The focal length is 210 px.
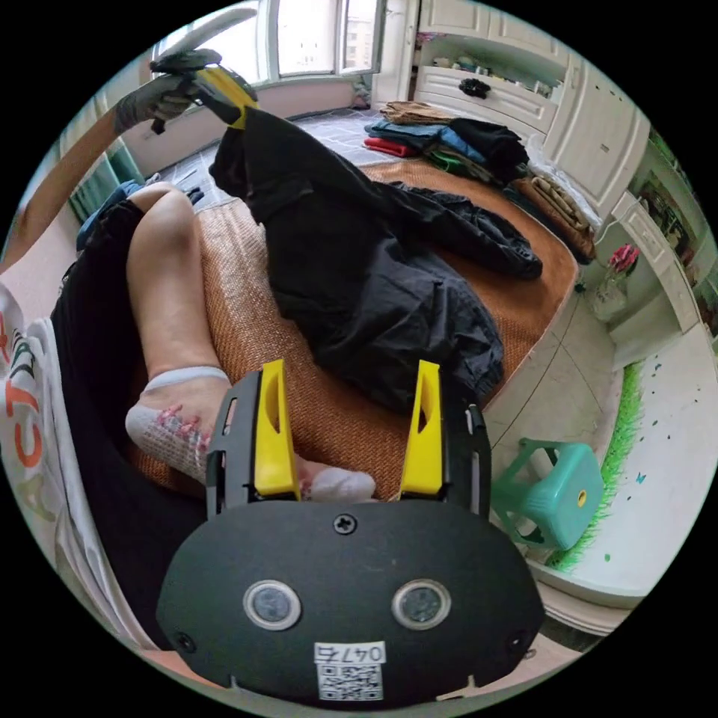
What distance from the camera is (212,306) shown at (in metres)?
0.27

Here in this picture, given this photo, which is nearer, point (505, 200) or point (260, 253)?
point (260, 253)

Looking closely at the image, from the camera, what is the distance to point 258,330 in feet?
0.86

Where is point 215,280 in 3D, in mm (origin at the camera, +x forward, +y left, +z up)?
(291, 251, 138)

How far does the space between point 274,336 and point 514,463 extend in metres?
0.97

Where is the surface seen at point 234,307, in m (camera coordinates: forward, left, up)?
(0.273, 0.191, 0.080)

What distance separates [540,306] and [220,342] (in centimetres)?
57.1

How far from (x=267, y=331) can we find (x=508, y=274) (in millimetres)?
457

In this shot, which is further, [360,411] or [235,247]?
[235,247]

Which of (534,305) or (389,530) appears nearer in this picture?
(389,530)

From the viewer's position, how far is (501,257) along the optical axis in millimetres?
289

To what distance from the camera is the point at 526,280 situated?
13.56 inches

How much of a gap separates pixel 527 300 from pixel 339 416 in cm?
40.8

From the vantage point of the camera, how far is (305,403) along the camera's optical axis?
231 mm

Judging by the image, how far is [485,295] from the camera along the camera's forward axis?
31.6 centimetres

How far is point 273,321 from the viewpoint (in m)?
0.27

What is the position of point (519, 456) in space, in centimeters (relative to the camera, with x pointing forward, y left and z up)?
(68.0, -66.7, -40.2)

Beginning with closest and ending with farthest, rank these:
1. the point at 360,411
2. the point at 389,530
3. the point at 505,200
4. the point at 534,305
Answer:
the point at 389,530, the point at 360,411, the point at 534,305, the point at 505,200

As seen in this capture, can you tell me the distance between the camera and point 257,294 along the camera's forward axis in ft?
0.93

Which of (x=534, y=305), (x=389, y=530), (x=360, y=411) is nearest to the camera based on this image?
(x=389, y=530)

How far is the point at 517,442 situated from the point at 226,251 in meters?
1.21

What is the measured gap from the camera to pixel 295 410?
22.5 centimetres

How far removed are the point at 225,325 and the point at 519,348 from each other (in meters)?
0.46
